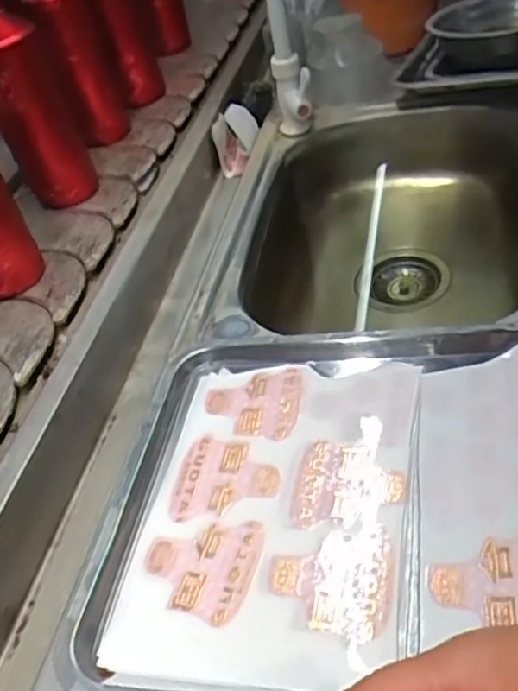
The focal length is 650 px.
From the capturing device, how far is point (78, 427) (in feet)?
1.739

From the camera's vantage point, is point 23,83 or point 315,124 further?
point 315,124

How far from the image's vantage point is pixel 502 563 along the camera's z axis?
36.3 cm

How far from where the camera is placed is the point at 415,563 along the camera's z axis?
37.8 centimetres

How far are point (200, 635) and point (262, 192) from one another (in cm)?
53.6

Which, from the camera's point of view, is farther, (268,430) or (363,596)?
(268,430)

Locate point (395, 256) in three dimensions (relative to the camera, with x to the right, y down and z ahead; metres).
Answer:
(0.160, -0.102, 0.748)

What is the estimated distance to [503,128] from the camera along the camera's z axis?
82.2cm

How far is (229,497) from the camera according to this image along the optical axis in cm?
44.7

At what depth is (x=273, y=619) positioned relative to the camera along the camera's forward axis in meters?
0.372

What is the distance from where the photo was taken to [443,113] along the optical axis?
2.759ft

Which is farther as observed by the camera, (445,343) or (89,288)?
(89,288)

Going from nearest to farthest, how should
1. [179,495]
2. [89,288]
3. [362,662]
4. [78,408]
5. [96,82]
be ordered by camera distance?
[362,662]
[179,495]
[78,408]
[89,288]
[96,82]

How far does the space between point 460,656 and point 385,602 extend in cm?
16.6

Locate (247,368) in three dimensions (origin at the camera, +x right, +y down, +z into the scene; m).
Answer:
(-0.009, 0.020, 0.539)

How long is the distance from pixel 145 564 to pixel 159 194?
1.424ft

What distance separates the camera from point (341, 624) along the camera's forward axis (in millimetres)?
361

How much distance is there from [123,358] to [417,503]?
0.328 metres

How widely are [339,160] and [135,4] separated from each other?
0.397 meters

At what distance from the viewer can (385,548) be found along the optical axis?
38.9cm

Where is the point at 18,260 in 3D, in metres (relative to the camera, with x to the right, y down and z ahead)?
(-0.234, -0.082, 0.655)

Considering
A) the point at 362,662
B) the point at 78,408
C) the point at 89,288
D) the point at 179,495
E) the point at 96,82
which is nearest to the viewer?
the point at 362,662

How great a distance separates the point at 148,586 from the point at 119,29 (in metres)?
0.797
